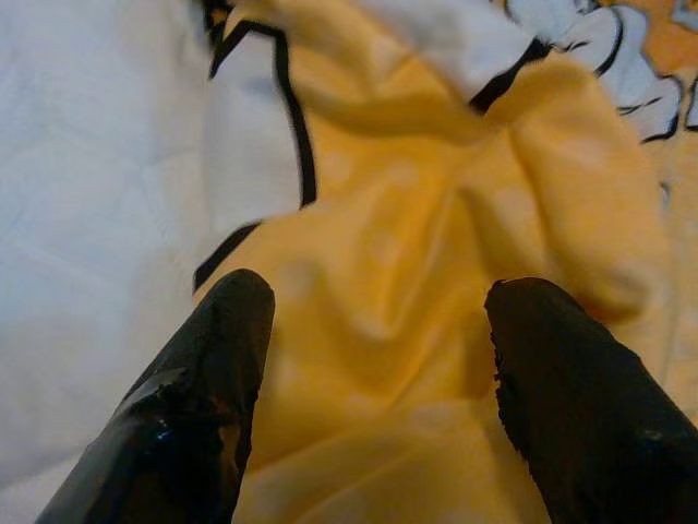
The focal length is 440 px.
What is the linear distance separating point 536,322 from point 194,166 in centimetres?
16.1

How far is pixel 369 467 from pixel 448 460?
18mm

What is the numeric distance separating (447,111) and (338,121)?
0.039 metres

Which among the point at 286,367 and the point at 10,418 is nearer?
the point at 286,367

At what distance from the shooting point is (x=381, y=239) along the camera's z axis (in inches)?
5.12

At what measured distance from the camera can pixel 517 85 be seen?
13.0 centimetres

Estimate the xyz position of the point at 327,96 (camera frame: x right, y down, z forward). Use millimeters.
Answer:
(-9, -56, 153)

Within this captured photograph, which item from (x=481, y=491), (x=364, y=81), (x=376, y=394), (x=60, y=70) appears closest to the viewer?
(x=481, y=491)

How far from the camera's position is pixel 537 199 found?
118 millimetres

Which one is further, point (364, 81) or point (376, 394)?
point (364, 81)

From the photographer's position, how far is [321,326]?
0.390ft

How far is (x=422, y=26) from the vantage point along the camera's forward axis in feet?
0.463

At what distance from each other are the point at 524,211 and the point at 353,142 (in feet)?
0.217

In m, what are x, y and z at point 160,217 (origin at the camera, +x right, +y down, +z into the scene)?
(-0.079, -0.016, 0.179)

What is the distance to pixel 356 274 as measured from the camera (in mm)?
123

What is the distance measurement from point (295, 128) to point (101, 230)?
0.087 m

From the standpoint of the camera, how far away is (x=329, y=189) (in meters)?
0.150

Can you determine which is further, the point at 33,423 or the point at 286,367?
the point at 33,423

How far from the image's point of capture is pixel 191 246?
0.581ft

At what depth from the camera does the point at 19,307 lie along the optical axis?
15.4 centimetres

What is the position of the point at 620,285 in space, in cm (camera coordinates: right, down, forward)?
(5.8, 0.6, 9.6)

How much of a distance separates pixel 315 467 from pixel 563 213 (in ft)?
0.283

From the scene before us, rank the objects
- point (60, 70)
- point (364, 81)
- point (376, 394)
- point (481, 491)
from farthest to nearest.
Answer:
point (60, 70)
point (364, 81)
point (376, 394)
point (481, 491)
